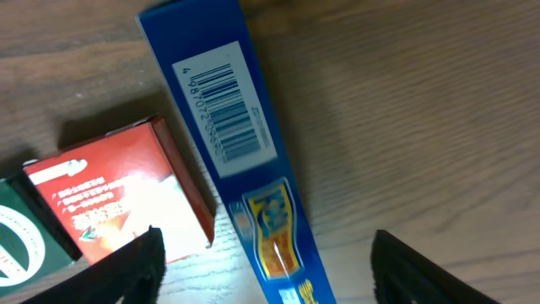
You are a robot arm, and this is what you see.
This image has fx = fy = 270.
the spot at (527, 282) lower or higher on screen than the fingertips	lower
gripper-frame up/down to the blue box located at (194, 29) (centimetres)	7.0 up
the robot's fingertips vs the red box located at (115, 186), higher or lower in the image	lower
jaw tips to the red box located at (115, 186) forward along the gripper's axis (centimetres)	5.8
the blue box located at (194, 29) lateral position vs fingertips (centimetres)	3.7 left
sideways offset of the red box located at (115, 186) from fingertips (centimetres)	8.6 left
